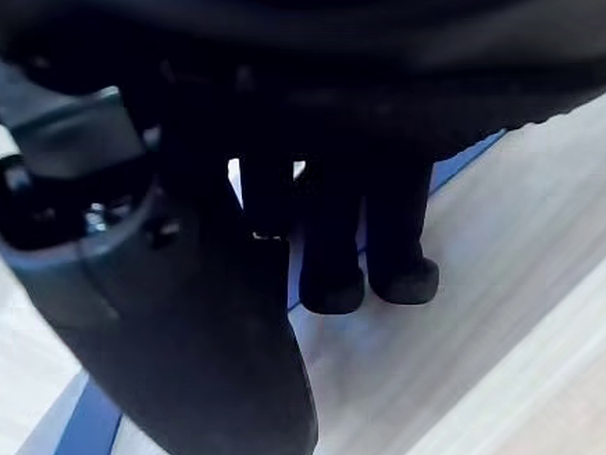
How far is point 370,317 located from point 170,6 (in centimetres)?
11.9

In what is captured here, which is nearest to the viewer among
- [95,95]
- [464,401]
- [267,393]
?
[95,95]

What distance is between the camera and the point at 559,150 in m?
0.125

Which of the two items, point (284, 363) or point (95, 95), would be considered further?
point (284, 363)

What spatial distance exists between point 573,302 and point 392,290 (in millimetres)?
42

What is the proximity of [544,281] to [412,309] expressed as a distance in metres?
0.040

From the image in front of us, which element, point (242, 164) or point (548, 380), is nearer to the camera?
point (548, 380)

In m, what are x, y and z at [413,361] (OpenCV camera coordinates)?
(0.030, 0.037, 0.114)

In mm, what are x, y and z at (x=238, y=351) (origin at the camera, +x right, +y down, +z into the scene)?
(-10, 19, 64)

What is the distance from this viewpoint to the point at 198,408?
65 millimetres

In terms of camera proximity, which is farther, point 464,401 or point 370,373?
point 370,373

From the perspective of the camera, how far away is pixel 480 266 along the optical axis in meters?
0.118

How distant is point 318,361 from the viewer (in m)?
0.150

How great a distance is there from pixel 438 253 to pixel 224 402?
0.307ft

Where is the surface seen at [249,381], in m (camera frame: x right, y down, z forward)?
(-0.009, 0.025, 0.067)

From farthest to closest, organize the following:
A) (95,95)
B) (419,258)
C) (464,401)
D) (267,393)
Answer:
(419,258), (464,401), (267,393), (95,95)

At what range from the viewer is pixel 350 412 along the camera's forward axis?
0.119 m

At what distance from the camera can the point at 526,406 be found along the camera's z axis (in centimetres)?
9.4

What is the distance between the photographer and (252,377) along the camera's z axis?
0.219 feet

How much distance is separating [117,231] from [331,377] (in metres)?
0.105

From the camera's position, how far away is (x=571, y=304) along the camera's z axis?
3.56 inches

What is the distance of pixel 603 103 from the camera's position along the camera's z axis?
124 mm

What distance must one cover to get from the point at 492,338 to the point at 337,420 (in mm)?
52
